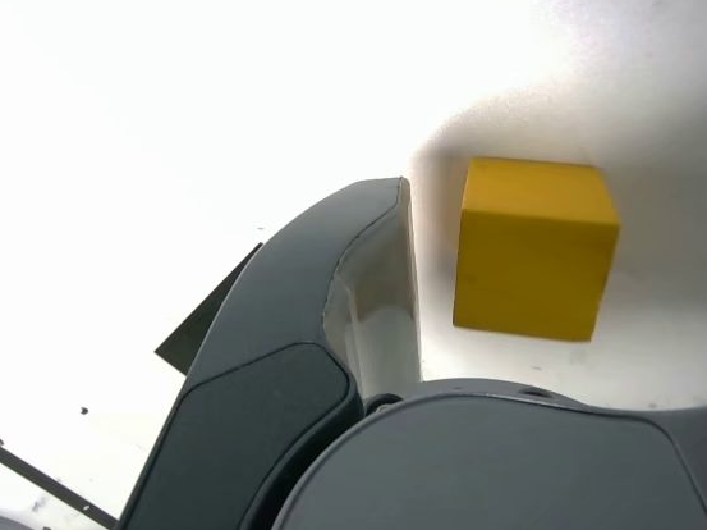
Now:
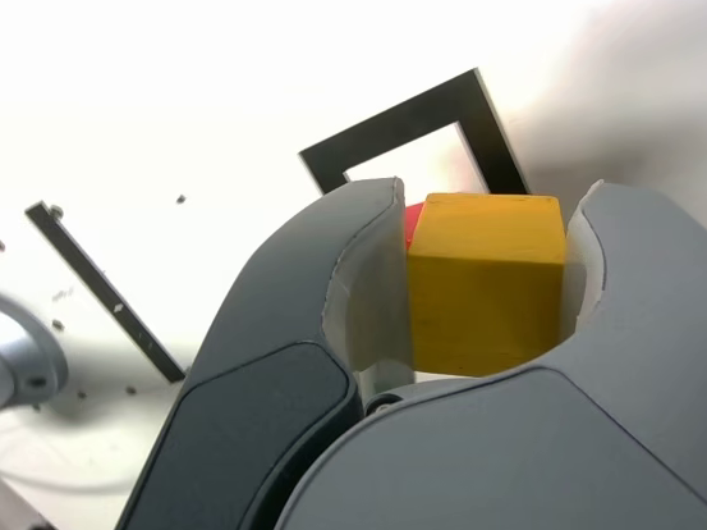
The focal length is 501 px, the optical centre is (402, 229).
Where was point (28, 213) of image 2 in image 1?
out of view
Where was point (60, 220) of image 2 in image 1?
[3, 446]
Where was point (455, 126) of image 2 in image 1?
hidden
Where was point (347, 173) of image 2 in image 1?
hidden
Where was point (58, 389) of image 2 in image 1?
out of view
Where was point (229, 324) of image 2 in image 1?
on the gripper
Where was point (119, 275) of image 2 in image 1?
[72, 481]
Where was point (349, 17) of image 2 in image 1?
[129, 228]
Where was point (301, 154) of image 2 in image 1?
[157, 352]
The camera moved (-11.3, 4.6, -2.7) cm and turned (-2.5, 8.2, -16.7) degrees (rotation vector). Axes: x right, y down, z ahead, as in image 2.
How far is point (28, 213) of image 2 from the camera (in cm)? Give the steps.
Match in image 1: out of view, so can't triangulate
Depth ~ 30.9 cm
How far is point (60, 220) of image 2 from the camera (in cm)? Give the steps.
Match in image 1: (3, 446)
Lens distortion: small
Without the rotation = (3, 446) rotated by (2.5, -8.2, 16.7) degrees = (-175, 300)
Shift in x = -175 - 60 = -235 px
Pixels from centre = -175 - 402 = -577 px
Depth = (focal length * move right - pixels from centre * move ahead) / shift = (501 * (-11.3) - (-577) * (-2.7)) / (-235) = (-5661.3 - 1557.9) / (-235) = -7219.2 / (-235) = 30.7 cm
